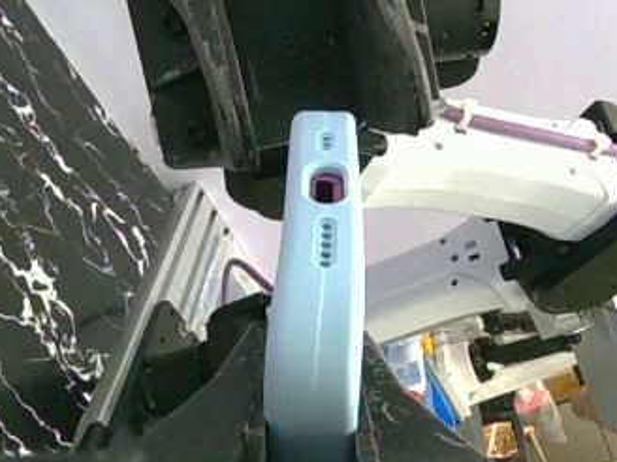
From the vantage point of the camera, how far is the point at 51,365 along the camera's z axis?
22.01 inches

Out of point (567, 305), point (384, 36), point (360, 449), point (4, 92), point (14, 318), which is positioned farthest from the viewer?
point (4, 92)

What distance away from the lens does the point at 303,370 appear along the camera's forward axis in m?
0.093

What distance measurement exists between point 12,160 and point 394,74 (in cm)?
52.4

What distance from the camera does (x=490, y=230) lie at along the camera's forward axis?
51.5cm

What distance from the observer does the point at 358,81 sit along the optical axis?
205 mm

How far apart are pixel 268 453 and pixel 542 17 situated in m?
0.747

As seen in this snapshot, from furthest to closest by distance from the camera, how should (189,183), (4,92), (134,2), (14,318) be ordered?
(189,183)
(4,92)
(14,318)
(134,2)

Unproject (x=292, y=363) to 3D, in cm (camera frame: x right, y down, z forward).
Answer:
(-0.2, 1.7, 9.4)

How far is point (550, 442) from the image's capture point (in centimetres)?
403.2

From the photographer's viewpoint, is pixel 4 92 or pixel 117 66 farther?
pixel 117 66

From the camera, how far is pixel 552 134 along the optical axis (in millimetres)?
419

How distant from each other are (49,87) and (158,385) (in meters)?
0.298

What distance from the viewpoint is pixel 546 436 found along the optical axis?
396.7cm

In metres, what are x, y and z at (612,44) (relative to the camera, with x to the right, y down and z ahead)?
(0.319, -0.196, 0.763)

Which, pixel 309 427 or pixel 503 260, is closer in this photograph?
pixel 309 427

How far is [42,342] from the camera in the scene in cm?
56.0

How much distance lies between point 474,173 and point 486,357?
125.2 cm

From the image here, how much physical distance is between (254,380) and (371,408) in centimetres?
2.1

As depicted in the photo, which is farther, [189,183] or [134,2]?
[189,183]

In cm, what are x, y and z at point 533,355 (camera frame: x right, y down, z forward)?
(46.7, 26.0, 150.3)

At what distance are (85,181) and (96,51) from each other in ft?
0.537

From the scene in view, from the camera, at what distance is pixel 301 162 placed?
12.1 cm
